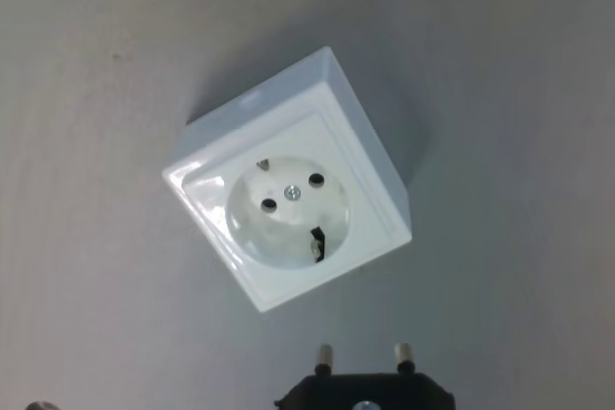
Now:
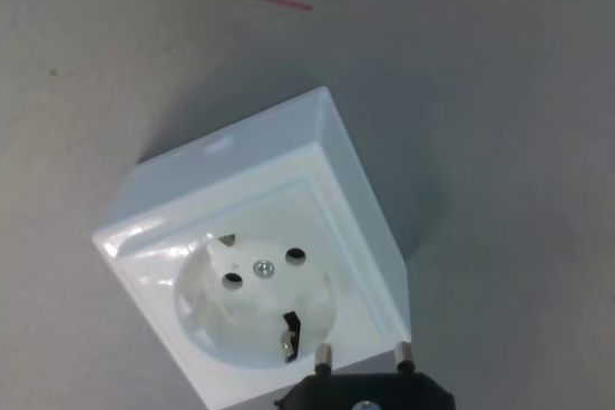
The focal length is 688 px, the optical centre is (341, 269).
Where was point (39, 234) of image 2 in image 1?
[112, 190]
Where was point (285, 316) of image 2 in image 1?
[312, 232]
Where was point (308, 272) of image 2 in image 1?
[327, 192]
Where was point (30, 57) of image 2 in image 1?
[97, 45]
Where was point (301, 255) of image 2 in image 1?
[321, 180]
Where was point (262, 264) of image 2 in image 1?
[291, 189]
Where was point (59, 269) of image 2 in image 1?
[129, 218]
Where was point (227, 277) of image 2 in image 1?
[264, 204]
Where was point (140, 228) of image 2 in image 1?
[198, 163]
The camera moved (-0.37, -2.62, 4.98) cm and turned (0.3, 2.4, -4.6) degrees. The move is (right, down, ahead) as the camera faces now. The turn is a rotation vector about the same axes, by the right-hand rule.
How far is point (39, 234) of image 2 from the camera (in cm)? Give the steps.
Same point in image 1: (112, 190)
Lens distortion: small
Corrected for the turn = (112, 190) rotated by (-0.3, -2.4, 4.6) degrees = (87, 173)
Disparity in y = 173 - 234 = -61 px
Pixels from centre = 173 - 269 = -96 px
Depth = (focal length · move down - pixels from centre · move ahead) / disparity = (688 · (-2.62) - (-96) · 4.98) / (-61) = (-1802.56 - (-478.08)) / (-61) = -1324.48 / (-61) = 21.7 cm
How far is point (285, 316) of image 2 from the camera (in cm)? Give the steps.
Same point in image 1: (312, 232)
Lens distortion: small
Corrected for the turn = (312, 232) rotated by (-0.3, -2.4, 4.6) degrees = (286, 232)
Disparity in y = 232 - 316 = -84 px
Pixels from centre = 232 - 269 = -37 px
Depth = (focal length · move down - pixels from centre · move ahead) / disparity = (688 · (-2.62) - (-37) · 4.98) / (-84) = (-1802.56 - (-184.26)) / (-84) = -1618.3 / (-84) = 19.3 cm
